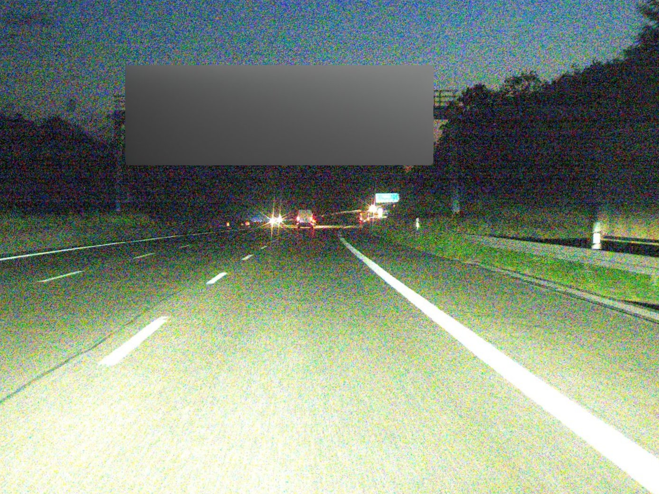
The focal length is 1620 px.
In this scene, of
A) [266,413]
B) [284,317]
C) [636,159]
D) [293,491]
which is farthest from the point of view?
[636,159]

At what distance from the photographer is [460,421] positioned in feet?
39.2

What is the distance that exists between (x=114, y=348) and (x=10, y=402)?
16.0 ft

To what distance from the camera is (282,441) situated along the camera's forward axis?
10.7 meters

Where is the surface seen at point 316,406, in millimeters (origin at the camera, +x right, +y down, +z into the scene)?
(-98, 1249, 12750)

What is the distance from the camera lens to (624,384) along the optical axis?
47.9 feet

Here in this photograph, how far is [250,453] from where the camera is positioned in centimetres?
1021

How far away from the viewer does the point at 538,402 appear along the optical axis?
13.1 metres

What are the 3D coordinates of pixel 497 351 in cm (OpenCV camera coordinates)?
(184, 114, 1779)

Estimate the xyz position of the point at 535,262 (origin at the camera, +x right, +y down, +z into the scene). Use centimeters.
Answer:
(515, 39, 4053)

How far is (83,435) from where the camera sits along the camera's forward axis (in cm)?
1093

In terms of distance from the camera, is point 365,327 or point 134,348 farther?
point 365,327

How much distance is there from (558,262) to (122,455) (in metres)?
29.5

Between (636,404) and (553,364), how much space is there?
3308 millimetres

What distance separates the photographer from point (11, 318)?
22228 millimetres

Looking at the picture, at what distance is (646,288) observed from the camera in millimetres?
27705

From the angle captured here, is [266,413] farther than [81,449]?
Yes

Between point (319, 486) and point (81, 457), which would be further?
point (81, 457)

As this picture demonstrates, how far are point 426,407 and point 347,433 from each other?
5.18ft

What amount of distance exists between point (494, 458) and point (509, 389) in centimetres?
402

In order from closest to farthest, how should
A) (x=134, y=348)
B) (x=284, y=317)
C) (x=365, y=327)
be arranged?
(x=134, y=348) → (x=365, y=327) → (x=284, y=317)

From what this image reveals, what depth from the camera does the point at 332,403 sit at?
12.9m

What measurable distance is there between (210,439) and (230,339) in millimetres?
8043
